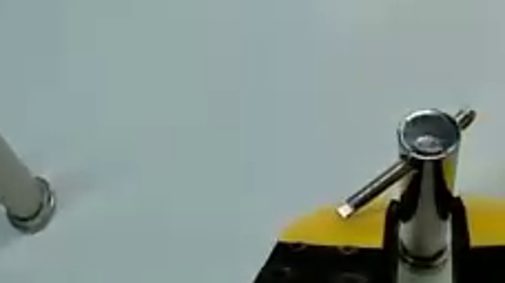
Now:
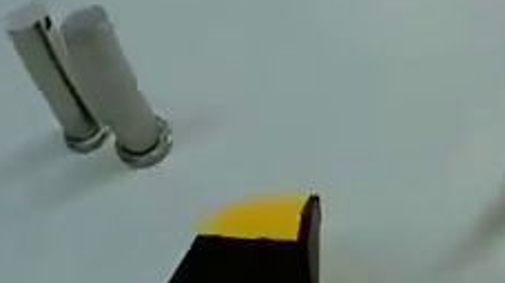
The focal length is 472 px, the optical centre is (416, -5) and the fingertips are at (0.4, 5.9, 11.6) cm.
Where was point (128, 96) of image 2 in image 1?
[5, 164]
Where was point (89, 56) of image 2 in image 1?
out of view
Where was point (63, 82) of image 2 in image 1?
out of view
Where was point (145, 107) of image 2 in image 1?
[24, 173]
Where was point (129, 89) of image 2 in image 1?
[5, 157]
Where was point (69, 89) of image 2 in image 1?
out of view
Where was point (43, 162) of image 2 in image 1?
out of view
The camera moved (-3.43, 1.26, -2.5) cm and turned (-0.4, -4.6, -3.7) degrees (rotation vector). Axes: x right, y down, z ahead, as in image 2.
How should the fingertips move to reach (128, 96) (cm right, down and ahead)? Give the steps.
Match in image 1: (5, 164)
Lens distortion: too large to triangulate
Depth by eye ≈ 14.5 cm
Right of the camera ≈ -10.5 cm
Down from the camera ≈ 3.7 cm
Offset = (right, down, depth) − fingertips = (-10.5, 3.7, 14.5) − (0.4, 5.9, 11.6) = (-10.9, -2.2, 2.9) cm
Between the fingers? no
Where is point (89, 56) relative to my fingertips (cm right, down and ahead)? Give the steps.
Match in image 1: out of view, so can't triangulate
Depth by eye ≈ 12.8 cm
Right of the camera ≈ -10.9 cm
Down from the camera ≈ 2.0 cm
Offset = (right, down, depth) − fingertips = (-10.9, 2.0, 12.8) − (0.4, 5.9, 11.6) = (-11.3, -3.9, 1.2) cm
Between the fingers? no
